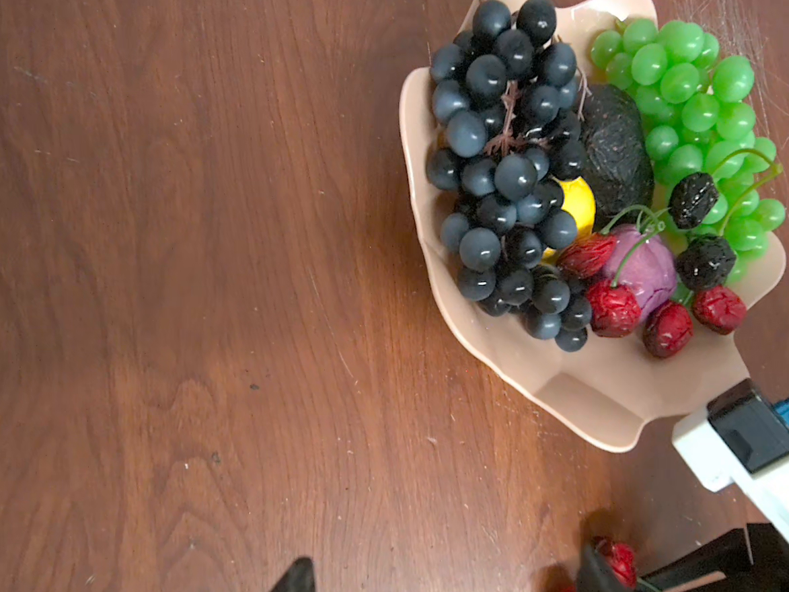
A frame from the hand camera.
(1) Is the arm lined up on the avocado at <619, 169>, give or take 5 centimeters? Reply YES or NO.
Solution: NO
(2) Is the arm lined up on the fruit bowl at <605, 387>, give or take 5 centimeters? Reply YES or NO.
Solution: NO
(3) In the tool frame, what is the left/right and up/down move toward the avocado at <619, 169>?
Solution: Aligning the claw with the avocado at <619, 169> in the end effector's frame takes 10.1 centimeters right and 4.2 centimeters up.
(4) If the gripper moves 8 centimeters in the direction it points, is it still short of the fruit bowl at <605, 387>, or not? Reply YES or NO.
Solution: YES
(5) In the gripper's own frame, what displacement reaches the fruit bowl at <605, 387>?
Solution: The gripper should go 8.9 centimeters right, 5.8 centimeters down and 14.6 centimeters forward.
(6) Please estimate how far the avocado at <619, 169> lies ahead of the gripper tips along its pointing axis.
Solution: It's 20.6 centimeters.
